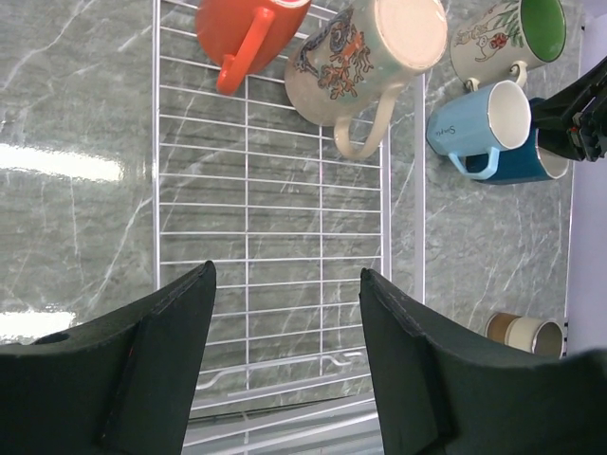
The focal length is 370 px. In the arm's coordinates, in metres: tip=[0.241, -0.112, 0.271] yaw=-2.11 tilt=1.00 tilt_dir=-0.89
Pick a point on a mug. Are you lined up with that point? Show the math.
Mug: pixel (377, 43)
Spot straight below the gripper: (175, 252)
Gap right in the image ≈ 0.108 m
Gap up in the image ≈ 0.160 m
Image right, in the arm's axes = (cos(yaw), sin(yaw)) = (cos(-2.11), sin(-2.11)) = (-0.513, -0.858)
Image up, in the arm's axes = (-sin(yaw), cos(yaw)) = (0.858, -0.513)
Move = gap right × image right + gap up × image up = 0.108 × (-0.513, -0.858) + 0.160 × (0.858, -0.513) = (0.082, -0.175) m
New position = tip + move = (0.241, -0.112) + (0.082, -0.175) = (0.323, -0.287) m
Distance to move = √(0.082² + (-0.175)²) = 0.193 m
Lined up (within 0.02 m)? 0.193 ≥ 0.02, so no
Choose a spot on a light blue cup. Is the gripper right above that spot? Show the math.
Light blue cup: pixel (486, 122)
Spot straight below the gripper: (175, 252)
Gap right in the image ≈ 0.326 m
Gap up in the image ≈ 0.155 m
Image right, in the arm's axes = (cos(yaw), sin(yaw)) = (cos(-2.11), sin(-2.11)) = (-0.513, -0.858)
Image up, in the arm's axes = (-sin(yaw), cos(yaw)) = (0.858, -0.513)
Move = gap right × image right + gap up × image up = 0.326 × (-0.513, -0.858) + 0.155 × (0.858, -0.513) = (-0.034, -0.359) m
New position = tip + move = (0.241, -0.112) + (-0.034, -0.359) = (0.207, -0.471) m
Distance to move = √((-0.034)² + (-0.359)²) = 0.361 m
Lined up (within 0.02 m)? 0.361 ≥ 0.02, so no
